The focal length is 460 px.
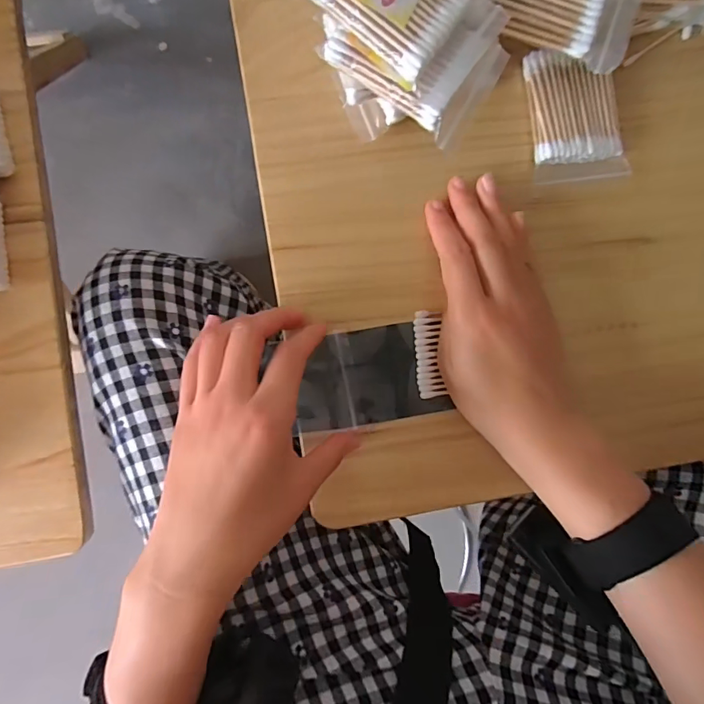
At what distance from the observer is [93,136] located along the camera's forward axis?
74.2 centimetres

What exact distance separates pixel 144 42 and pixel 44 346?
2.482 ft

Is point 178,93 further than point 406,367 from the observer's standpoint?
Yes

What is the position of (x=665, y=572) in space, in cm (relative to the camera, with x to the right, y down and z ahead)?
(15.6, 10.9, 24.5)

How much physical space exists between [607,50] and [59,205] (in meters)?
0.770

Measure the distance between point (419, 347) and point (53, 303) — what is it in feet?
0.781

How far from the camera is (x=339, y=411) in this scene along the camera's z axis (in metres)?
0.301

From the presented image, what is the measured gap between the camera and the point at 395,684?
297mm

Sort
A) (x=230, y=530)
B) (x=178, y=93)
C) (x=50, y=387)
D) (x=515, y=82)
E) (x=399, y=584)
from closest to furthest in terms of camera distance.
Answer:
(x=230, y=530) < (x=50, y=387) < (x=515, y=82) < (x=399, y=584) < (x=178, y=93)

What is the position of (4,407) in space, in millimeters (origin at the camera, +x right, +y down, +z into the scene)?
(-221, 35, 280)

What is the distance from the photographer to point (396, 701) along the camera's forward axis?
0.292 meters

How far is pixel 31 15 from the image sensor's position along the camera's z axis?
70.8cm

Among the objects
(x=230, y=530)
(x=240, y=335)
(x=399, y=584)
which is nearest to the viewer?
(x=230, y=530)

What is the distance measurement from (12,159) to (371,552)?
1.168 ft

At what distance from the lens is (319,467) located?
0.861 feet

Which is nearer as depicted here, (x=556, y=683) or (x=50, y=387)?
(x=50, y=387)

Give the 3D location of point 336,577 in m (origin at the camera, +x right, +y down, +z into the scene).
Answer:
(-0.011, 0.149, 0.312)

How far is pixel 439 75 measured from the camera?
240mm

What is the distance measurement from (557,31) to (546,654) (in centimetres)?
37.9

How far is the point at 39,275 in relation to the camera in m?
0.278

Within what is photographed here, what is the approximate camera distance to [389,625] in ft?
1.026

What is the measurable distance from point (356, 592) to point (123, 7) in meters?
0.968

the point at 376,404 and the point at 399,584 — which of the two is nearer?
the point at 376,404
